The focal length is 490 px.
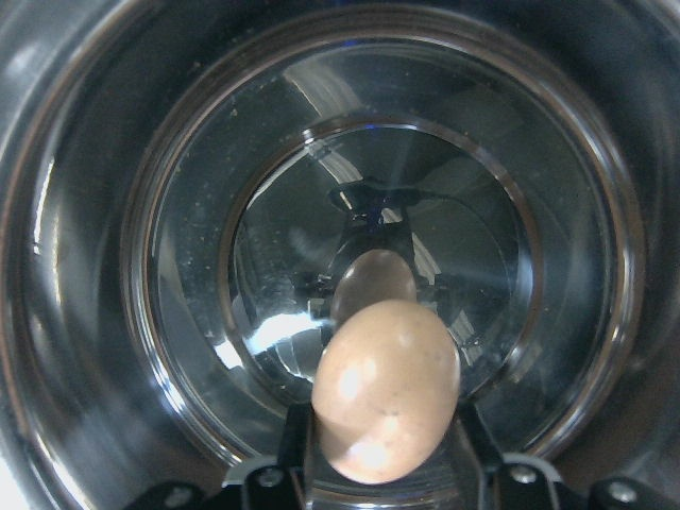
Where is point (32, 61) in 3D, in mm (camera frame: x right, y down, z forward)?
(-75, -46, 118)

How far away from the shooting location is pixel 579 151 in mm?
167

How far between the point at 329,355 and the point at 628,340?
0.401 ft

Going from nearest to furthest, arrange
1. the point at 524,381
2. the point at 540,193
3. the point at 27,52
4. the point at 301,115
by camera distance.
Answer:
the point at 27,52 < the point at 301,115 < the point at 540,193 < the point at 524,381

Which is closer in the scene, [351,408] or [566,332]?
[351,408]

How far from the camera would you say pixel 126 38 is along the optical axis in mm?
129

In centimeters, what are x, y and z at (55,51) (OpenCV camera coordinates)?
(-7.0, -4.9, 11.9)

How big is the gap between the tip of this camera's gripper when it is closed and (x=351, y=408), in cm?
4.0

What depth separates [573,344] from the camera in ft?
0.63

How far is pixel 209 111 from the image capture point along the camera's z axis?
0.14m

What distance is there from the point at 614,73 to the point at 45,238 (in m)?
0.17

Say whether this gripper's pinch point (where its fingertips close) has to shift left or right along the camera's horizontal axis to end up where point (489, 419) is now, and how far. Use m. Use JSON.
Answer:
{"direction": "right", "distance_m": 0.046}

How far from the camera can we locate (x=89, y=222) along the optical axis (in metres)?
0.14

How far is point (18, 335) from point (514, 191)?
0.16m

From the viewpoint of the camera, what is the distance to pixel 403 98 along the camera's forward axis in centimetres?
15.2

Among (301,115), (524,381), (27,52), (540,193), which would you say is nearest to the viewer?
(27,52)

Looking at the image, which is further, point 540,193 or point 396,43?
point 540,193

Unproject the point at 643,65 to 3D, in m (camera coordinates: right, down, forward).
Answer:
(0.086, -0.055, 0.141)

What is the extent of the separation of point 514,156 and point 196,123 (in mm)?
100

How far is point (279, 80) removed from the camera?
0.462 ft

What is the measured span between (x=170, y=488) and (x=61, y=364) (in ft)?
0.20

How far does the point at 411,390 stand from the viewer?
4.93 inches

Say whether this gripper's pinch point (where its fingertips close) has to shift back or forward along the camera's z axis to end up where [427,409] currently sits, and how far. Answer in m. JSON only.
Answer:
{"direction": "back", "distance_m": 0.033}

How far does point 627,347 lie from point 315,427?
0.12 meters

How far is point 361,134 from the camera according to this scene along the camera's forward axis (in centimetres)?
15.5

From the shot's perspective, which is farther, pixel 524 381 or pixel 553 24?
pixel 524 381

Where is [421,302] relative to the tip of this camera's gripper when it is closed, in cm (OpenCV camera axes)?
(1.7, -4.0, 2.8)
